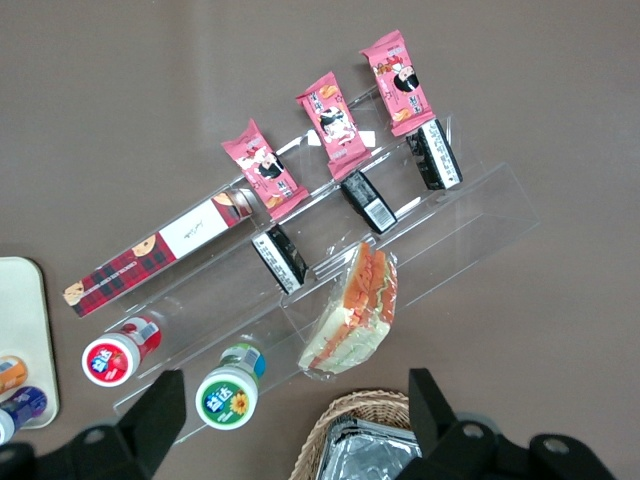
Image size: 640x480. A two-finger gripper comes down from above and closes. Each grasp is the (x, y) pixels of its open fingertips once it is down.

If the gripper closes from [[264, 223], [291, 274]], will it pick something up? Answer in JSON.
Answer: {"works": false, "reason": "finger_hits_object"}

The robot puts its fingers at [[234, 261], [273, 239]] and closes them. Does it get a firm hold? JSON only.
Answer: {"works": false, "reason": "finger_hits_object"}

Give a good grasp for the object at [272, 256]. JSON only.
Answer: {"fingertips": [[268, 273], [304, 249]]}

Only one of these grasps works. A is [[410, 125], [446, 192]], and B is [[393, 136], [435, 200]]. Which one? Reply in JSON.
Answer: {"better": "A", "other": "slips"}

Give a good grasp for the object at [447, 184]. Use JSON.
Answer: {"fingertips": [[424, 119], [449, 190]]}

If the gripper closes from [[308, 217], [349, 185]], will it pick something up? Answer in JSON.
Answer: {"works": false, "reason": "finger_hits_object"}

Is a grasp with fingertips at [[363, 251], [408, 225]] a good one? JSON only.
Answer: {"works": false, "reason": "slips"}

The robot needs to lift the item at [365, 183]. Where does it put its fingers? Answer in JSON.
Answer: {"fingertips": [[348, 216], [383, 188]]}

